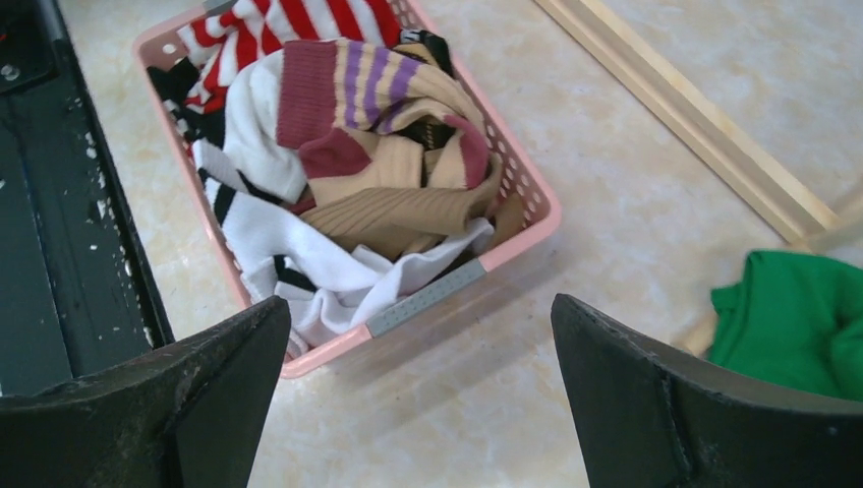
**Question:** The fabric at x=789, y=329 — how far ahead of the fingertips along the approach axis? Give it in meters. Number only.
**Answer:** 0.065

**Question:** how much do we shift the wrist sideways to center the fingers on the fabric at x=789, y=329
Give it in meters. Number only. Positive means right.
**Answer:** +0.244

